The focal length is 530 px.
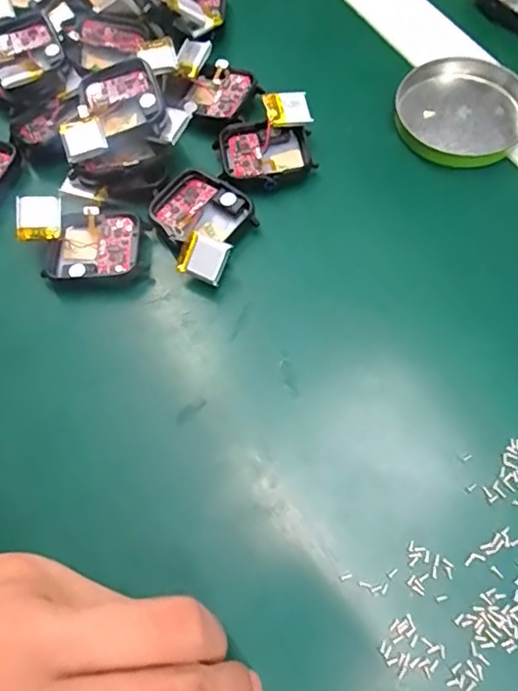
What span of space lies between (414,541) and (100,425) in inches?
5.16

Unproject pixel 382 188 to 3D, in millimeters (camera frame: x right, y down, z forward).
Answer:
(63, -80, 271)

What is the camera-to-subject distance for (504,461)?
204 millimetres

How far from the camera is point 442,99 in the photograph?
10.97 inches

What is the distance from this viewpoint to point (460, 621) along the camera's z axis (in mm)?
182

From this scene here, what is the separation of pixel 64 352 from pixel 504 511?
19.1 centimetres

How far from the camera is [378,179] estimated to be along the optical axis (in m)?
0.272

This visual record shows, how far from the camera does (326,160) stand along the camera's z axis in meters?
0.271

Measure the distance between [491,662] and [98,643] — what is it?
13.1 cm

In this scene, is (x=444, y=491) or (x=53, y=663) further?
(x=444, y=491)

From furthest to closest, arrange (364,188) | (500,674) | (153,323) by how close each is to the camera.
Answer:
(364,188)
(153,323)
(500,674)

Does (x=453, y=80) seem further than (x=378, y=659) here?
Yes

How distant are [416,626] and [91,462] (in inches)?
5.30

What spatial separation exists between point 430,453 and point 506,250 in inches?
4.39

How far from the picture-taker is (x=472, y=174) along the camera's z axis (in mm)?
269

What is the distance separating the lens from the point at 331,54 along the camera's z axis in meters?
0.305

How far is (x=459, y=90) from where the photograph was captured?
0.278 m

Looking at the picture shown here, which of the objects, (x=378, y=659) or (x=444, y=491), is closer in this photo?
(x=378, y=659)

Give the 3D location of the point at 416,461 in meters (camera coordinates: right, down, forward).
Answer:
(0.061, 0.045, 0.206)

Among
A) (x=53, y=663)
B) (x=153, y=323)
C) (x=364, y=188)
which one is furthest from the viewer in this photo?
(x=364, y=188)

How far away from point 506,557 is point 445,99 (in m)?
0.223

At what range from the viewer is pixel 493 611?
183 mm

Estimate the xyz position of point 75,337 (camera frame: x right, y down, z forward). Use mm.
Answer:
(-83, -4, 240)
